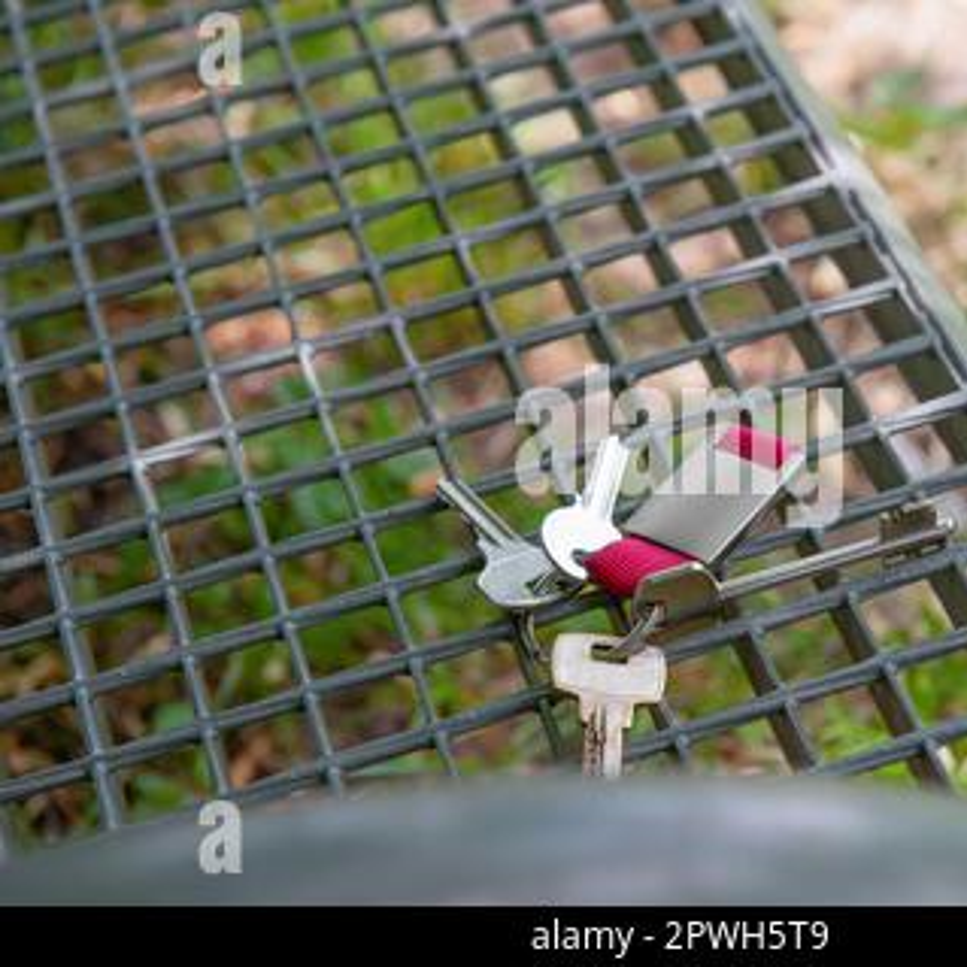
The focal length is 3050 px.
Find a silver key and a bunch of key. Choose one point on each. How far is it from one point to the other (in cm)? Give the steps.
Silver key: pixel (707, 592), depth ≈ 69.0 cm
Bunch of key: pixel (656, 565), depth ≈ 69.2 cm
Offset in the image plane ≈ 1.3 cm
Depth offset = 69.2 - 69.0 = 0.2 cm
Total distance = √(offset in the image plane² + depth offset²) = √(1.3² + 0.2²) = 1.3 cm
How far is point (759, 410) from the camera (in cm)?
75.2
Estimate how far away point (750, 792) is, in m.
0.47
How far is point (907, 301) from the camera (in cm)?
77.0
